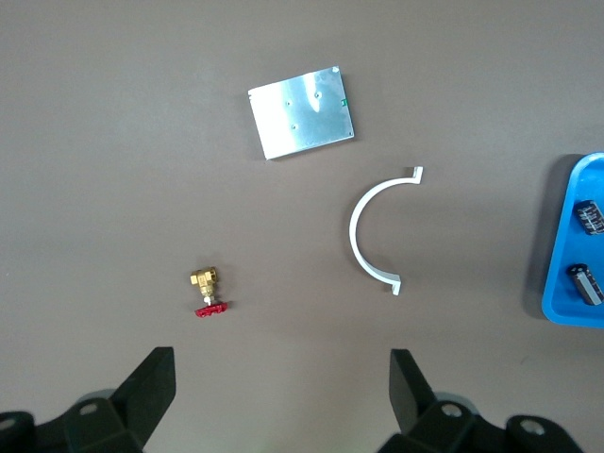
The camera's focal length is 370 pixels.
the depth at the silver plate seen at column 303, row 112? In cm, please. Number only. 51.2
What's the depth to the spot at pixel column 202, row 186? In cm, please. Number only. 57.5
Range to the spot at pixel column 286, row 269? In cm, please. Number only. 59.6
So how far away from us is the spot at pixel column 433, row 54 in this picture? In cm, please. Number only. 52.8
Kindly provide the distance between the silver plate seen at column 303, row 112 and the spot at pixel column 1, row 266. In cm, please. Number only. 56.5
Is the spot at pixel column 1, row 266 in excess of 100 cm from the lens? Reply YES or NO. NO
